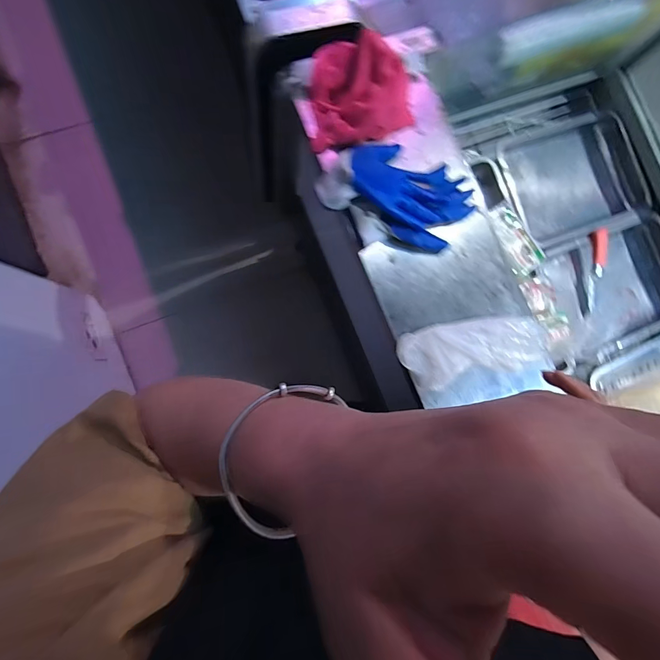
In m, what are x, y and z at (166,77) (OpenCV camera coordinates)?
(-0.646, -0.999, 1.371)

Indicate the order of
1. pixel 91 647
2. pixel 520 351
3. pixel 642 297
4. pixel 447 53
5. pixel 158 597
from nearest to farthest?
pixel 91 647, pixel 158 597, pixel 520 351, pixel 447 53, pixel 642 297

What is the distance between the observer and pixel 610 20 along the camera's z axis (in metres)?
0.692

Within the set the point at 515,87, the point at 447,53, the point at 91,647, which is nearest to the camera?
the point at 91,647

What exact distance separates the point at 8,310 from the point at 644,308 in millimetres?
1566

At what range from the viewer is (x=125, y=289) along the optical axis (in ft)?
4.277

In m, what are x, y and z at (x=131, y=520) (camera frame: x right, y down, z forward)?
(-0.099, 0.095, 0.172)

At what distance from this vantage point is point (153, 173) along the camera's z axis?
1.397m

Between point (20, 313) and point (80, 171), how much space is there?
0.683m

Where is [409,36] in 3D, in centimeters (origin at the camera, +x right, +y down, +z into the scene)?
(13.2, -48.7, 57.5)

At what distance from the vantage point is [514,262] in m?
0.817

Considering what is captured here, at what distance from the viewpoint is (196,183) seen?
1490 mm

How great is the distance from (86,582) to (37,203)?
5.014 ft

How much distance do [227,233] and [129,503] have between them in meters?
1.528

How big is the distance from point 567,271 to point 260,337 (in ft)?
3.631

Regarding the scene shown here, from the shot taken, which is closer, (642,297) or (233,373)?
(642,297)

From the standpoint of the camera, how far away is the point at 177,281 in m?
1.370

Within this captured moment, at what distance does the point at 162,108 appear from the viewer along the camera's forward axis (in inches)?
54.06

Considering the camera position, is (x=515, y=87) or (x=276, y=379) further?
(x=276, y=379)

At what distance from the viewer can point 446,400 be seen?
55.0 cm

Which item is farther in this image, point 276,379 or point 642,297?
point 276,379

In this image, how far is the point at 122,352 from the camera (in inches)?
48.28

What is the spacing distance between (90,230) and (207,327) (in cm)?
53.4
